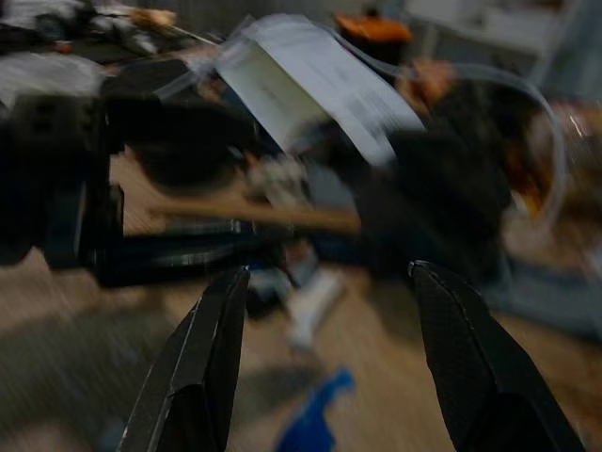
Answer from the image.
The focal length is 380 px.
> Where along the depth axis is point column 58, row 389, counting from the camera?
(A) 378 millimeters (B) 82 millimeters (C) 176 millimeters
C
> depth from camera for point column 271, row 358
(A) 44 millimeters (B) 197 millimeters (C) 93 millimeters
B
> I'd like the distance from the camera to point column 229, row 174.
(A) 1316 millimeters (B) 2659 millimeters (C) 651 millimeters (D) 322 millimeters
D
